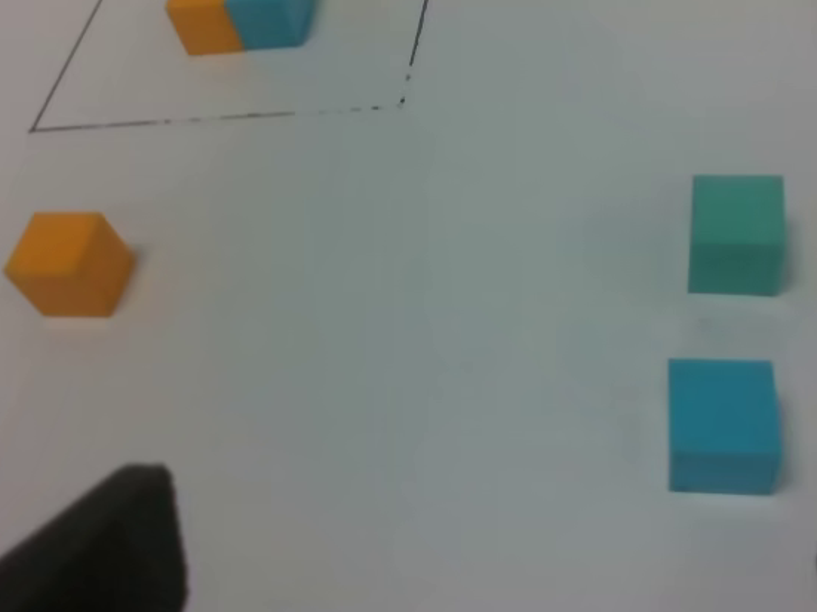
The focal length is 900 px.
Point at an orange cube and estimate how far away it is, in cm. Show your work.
Location: (70, 264)
Opposite edges: (69, 214), (69, 316)
Span in pixels = 316 - 214 = 102 px
Physical span: about 5.4 cm
Depth = focal length * physical span / span in pixels = 900 * 5.4 / 102 = 47.6 cm
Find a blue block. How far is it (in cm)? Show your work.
Location: (722, 402)
Opposite edges: (725, 362), (725, 492)
Span in pixels = 492 - 362 = 130 px
Physical span: about 5.3 cm
Depth = focal length * physical span / span in pixels = 900 * 5.3 / 130 = 36.7 cm
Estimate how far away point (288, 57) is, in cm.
59.7
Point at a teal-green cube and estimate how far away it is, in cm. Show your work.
Location: (739, 224)
Opposite edges: (736, 294), (741, 176)
Span in pixels = sqrt((741 - 736)^2 + (294 - 176)^2) = 118 px
Physical span: about 5.5 cm
Depth = focal length * physical span / span in pixels = 900 * 5.5 / 118 = 41.9 cm
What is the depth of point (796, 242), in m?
0.44
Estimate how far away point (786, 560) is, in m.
0.35
